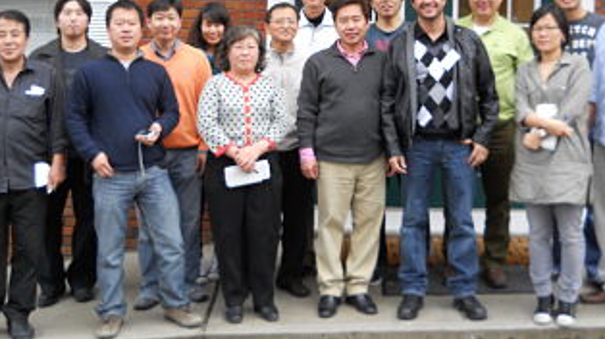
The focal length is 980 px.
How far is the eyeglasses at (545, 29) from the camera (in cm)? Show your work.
Opposite edges: (530, 28), (560, 31)
True size ≈ 15.0 cm
Size in pixels = √((560 - 530)² + (31 - 28)²) = 30 px
Distance = focal length · true size / size in pixels = 980 · 15.0 / 30 = 490.0 cm
